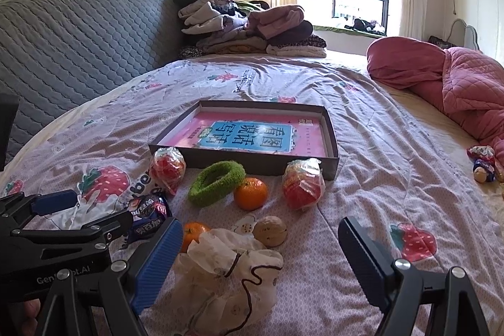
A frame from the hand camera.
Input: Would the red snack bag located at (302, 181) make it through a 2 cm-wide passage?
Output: no
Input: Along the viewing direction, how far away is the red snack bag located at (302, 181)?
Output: I'd say 23.9 cm.
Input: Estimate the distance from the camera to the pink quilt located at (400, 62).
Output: The pink quilt located at (400, 62) sits about 73.0 cm away.
